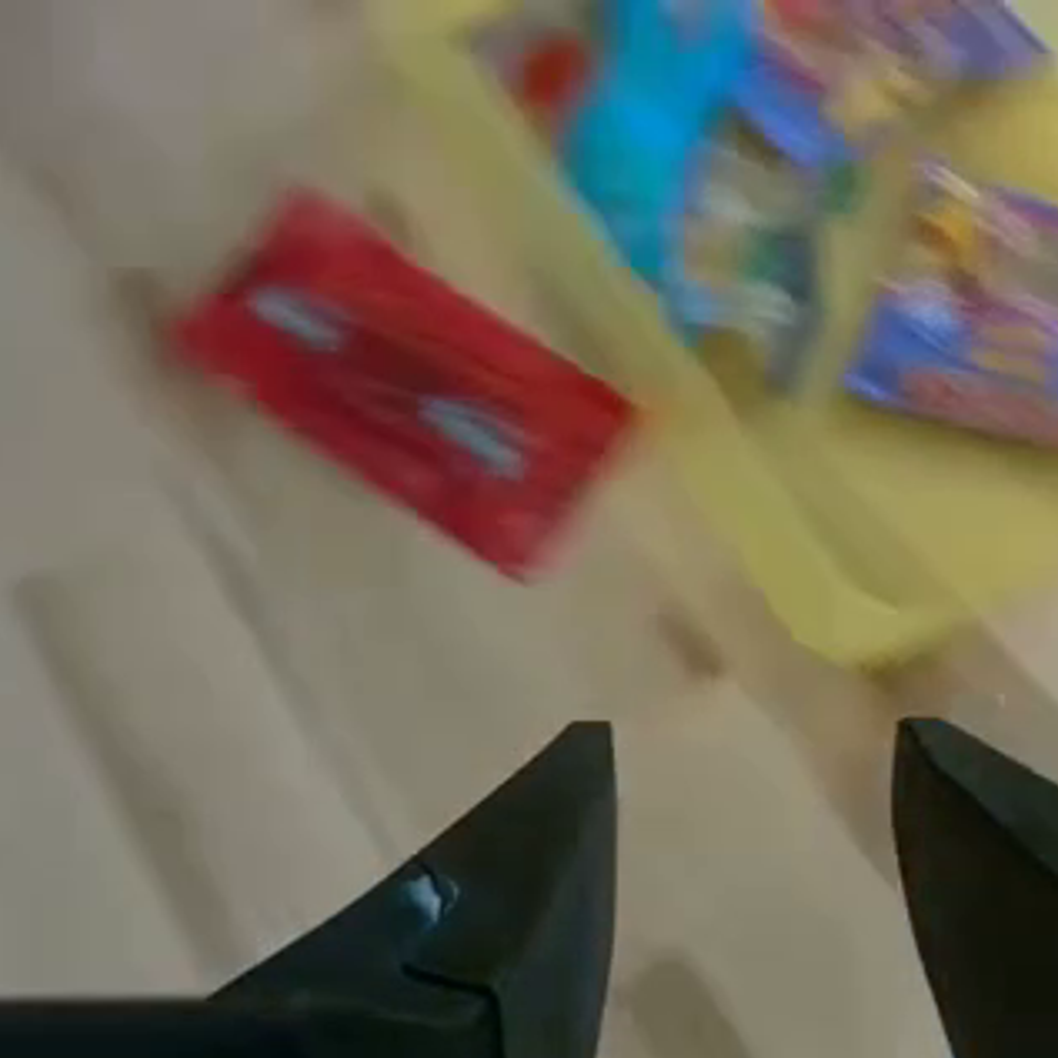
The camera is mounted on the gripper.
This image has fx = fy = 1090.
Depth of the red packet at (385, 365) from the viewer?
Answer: Approximately 10.6 in.
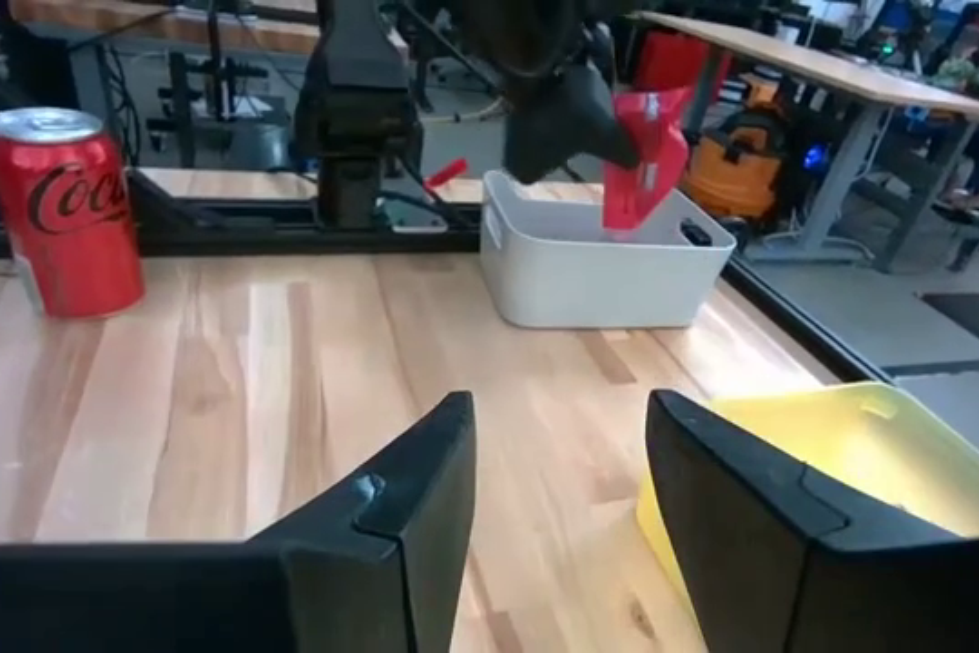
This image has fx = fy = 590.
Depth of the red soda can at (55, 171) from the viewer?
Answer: Approximately 13.0 in.
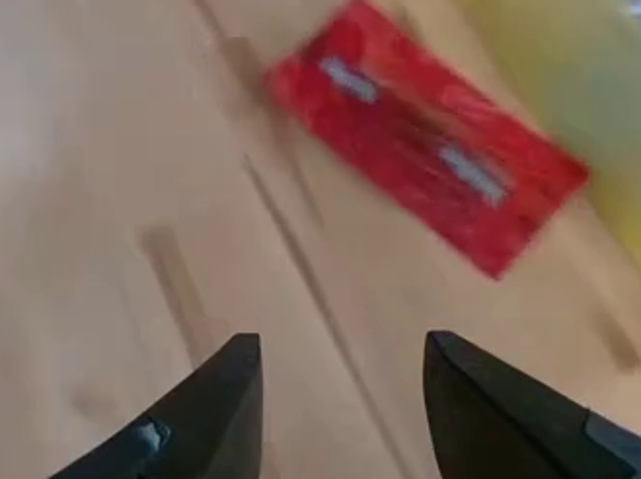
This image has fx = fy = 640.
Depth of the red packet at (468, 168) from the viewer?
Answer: Approximately 8.7 in.
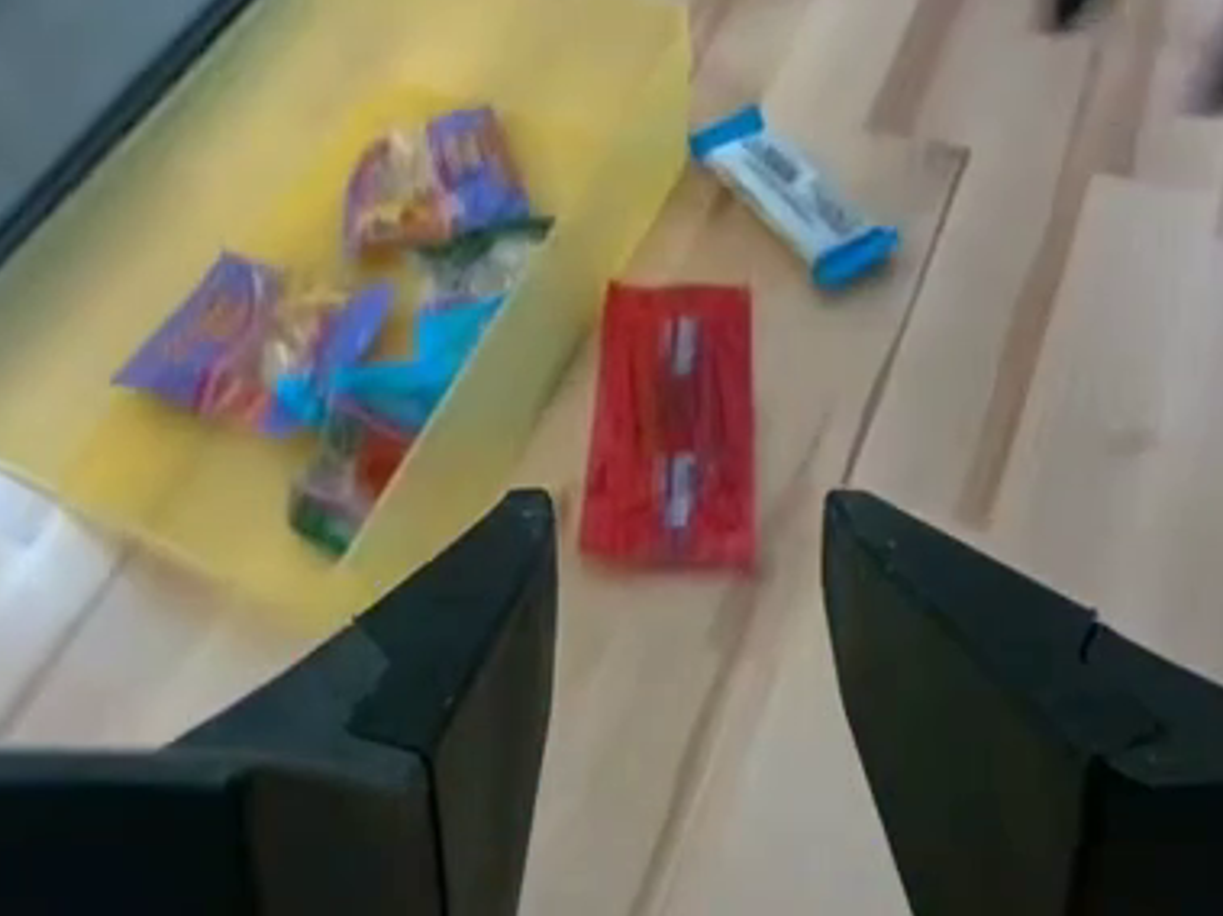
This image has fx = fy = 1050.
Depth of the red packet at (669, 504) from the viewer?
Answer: Approximately 13.0 in.
